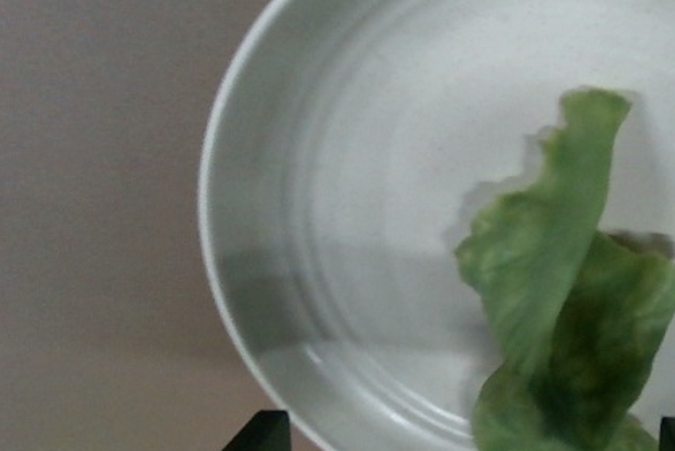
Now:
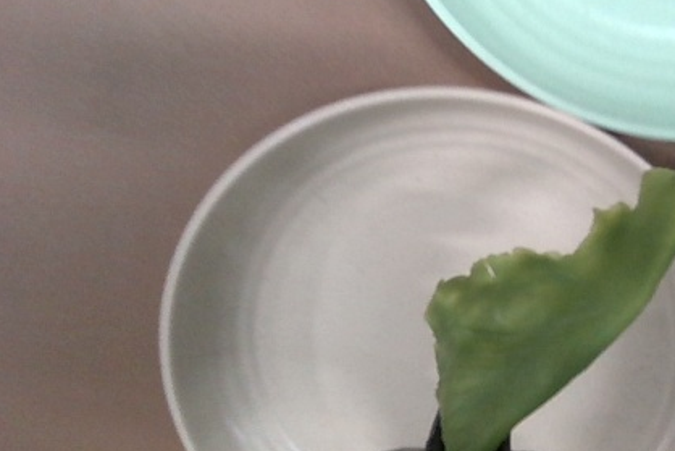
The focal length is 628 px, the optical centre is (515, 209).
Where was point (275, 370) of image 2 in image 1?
[344, 278]
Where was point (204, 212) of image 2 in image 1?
[232, 82]
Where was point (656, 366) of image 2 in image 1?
out of view
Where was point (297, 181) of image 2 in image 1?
[348, 34]
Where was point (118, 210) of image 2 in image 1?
[129, 95]
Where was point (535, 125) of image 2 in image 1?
out of view
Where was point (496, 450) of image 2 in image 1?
on the gripper
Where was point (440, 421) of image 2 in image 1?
on the gripper
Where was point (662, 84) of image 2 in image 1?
out of view
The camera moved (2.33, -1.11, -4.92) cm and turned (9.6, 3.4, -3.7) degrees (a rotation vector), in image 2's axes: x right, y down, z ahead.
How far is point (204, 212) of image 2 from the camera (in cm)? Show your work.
Same point in image 1: (232, 82)
Lens distortion: small
Without the rotation = (232, 82) rotated by (-9.6, -3.4, 3.7) degrees = (198, 168)
Parallax in y = 168 - 212 = -44 px
Pixels from centre = 168 - 209 = -41 px
Depth = (focal length × move down - pixels from centre × move ahead) / parallax = (628 × (-1.11) - (-41) × (-4.92)) / (-44) = (-697.08 - 201.72) / (-44) = -898.8 / (-44) = 20.4 cm
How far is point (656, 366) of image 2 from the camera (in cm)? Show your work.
Same point in image 1: out of view, so can't triangulate
Estimated depth ≈ 22.3 cm
